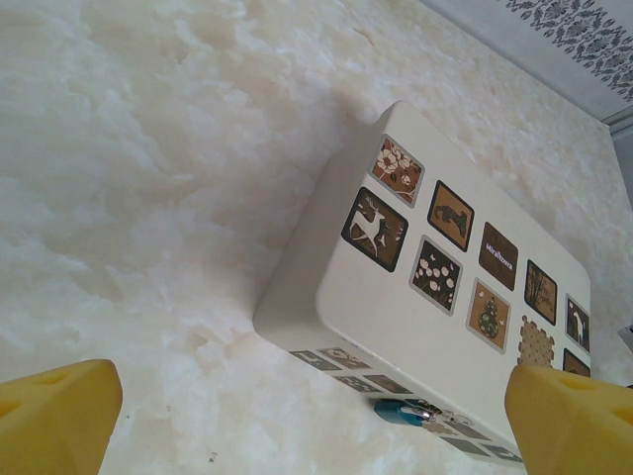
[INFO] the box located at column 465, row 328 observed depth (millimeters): 239
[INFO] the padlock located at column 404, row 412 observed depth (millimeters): 253
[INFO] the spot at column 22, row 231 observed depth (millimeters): 207
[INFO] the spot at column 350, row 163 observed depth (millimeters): 272
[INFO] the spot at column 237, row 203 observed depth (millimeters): 279
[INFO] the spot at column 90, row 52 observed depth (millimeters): 254
